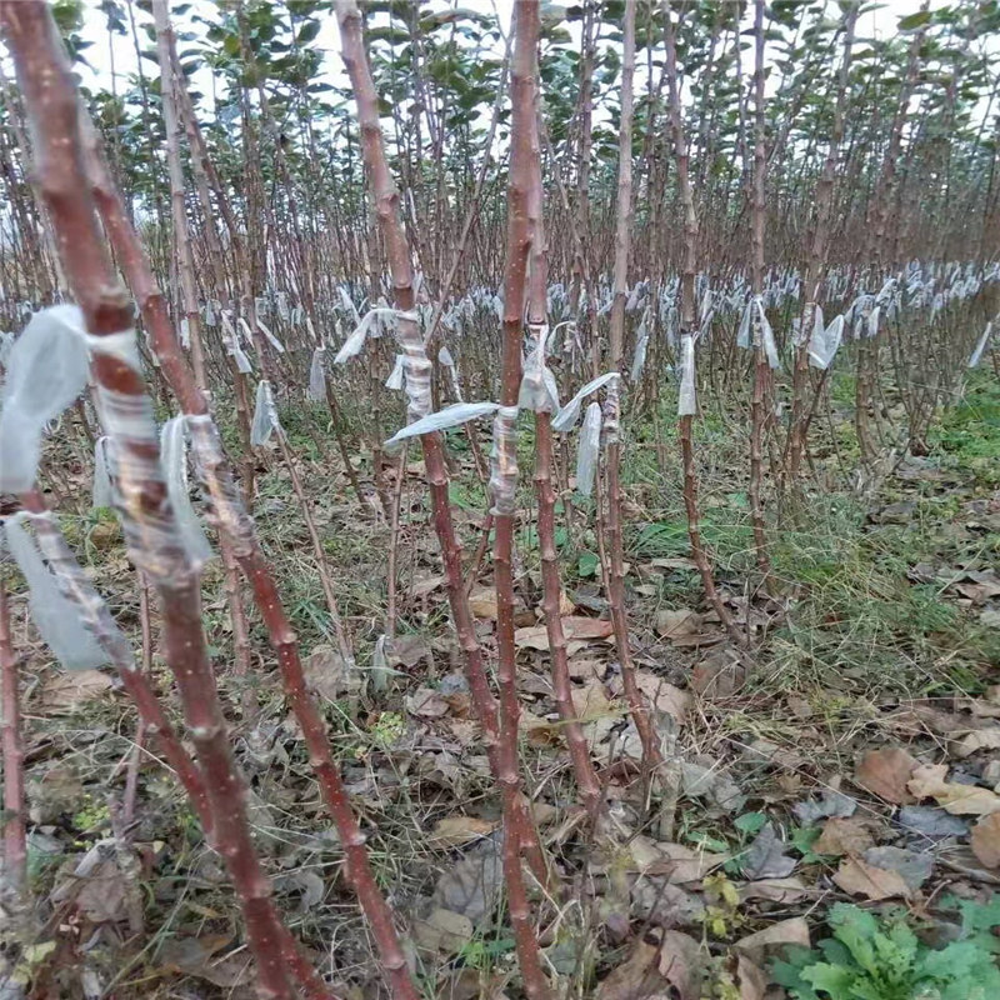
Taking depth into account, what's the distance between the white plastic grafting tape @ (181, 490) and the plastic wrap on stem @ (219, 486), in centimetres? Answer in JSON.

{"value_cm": 2.4}

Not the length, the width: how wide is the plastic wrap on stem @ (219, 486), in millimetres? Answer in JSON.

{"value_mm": 21}

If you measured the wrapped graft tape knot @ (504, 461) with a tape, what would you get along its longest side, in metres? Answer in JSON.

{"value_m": 0.082}

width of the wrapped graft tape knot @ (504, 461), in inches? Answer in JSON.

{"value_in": 0.8}

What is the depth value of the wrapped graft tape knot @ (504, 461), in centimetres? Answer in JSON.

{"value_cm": 81.7}

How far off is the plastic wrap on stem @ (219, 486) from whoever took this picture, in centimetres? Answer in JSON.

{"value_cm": 72.4}

